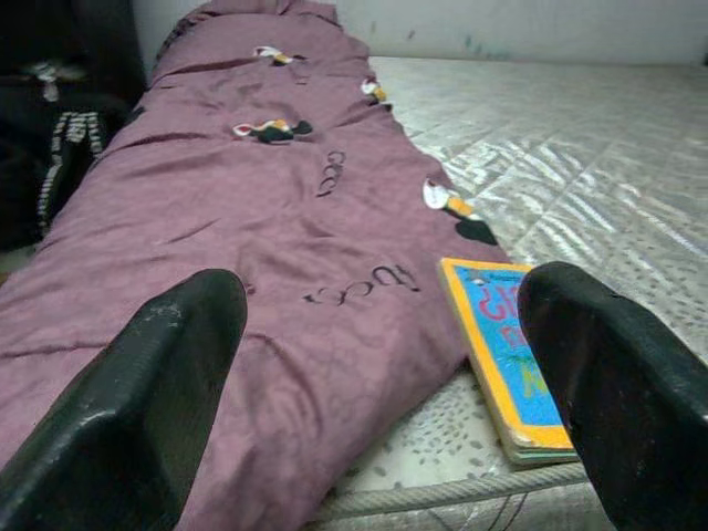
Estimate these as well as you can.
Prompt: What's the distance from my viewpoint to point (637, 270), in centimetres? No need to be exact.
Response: 49cm

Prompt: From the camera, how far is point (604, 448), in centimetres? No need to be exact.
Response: 7cm

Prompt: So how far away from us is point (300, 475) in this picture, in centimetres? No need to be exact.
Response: 22cm

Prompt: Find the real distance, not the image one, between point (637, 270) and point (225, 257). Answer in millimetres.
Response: 438mm

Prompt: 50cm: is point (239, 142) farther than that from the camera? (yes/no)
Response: yes

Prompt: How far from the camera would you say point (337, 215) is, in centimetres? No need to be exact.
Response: 51cm

